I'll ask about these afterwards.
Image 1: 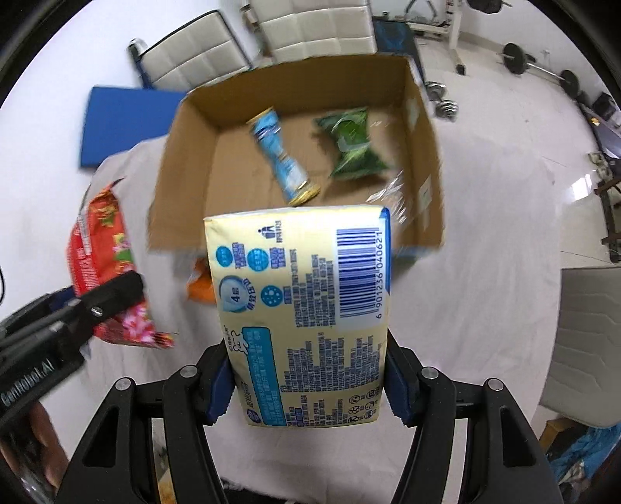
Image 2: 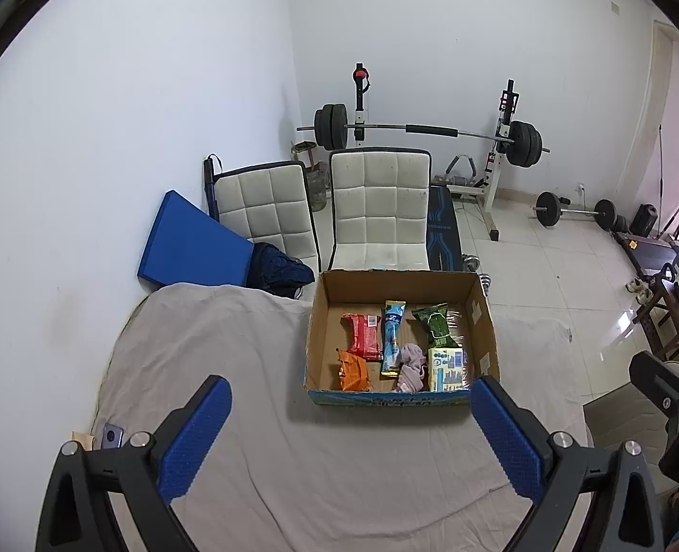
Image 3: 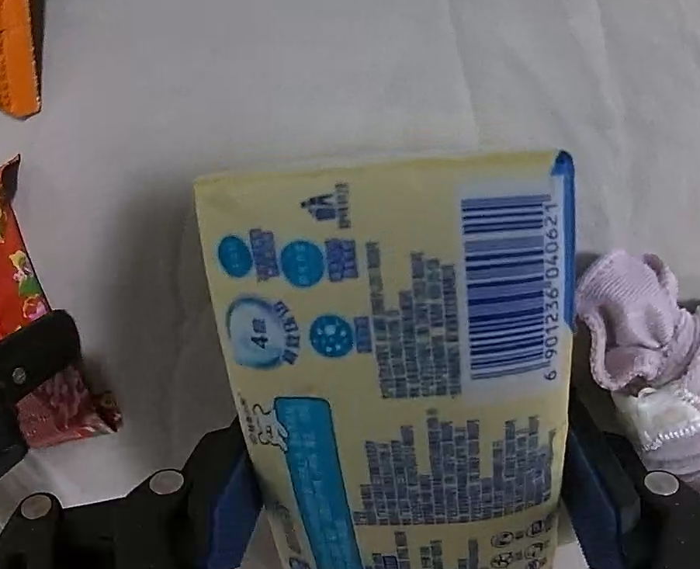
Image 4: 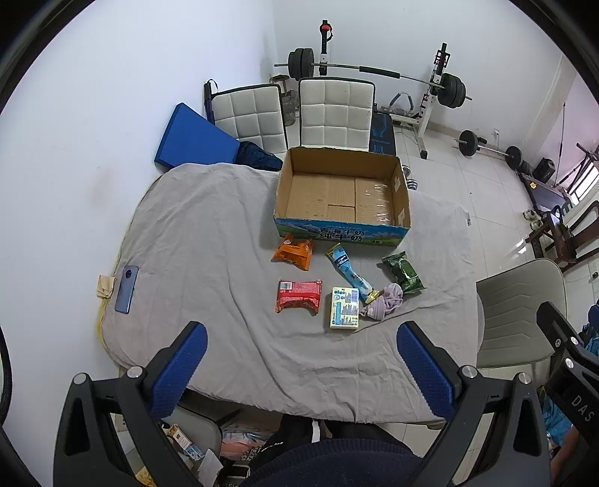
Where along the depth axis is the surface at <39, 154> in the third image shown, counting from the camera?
around 13.2 cm
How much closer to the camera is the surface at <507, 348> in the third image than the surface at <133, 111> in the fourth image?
45.1 cm
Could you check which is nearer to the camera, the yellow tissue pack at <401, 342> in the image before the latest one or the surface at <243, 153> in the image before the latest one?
the yellow tissue pack at <401, 342> in the image before the latest one
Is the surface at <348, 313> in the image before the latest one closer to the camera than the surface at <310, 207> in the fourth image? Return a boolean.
true
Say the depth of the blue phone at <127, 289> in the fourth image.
around 55.9 cm
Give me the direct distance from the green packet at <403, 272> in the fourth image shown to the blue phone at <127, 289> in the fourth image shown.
around 79.4 cm
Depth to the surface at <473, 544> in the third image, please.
around 8.8 cm
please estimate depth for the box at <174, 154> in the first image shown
around 28.6 cm
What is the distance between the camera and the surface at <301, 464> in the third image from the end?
around 43.7 cm
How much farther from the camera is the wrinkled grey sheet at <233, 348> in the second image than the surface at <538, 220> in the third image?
54.3 cm
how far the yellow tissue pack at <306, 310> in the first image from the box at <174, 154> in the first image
around 33.6 cm
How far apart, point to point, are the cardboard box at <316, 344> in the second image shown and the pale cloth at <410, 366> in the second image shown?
around 18.3 cm
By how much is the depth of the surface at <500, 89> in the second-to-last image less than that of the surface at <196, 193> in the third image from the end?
86.4 cm
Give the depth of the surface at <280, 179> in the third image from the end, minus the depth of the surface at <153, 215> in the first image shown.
78.3 cm
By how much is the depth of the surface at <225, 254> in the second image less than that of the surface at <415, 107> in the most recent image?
73.8 cm
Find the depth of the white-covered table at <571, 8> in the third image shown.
around 9.5 cm
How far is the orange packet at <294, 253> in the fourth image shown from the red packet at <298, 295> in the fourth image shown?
around 10.8 cm
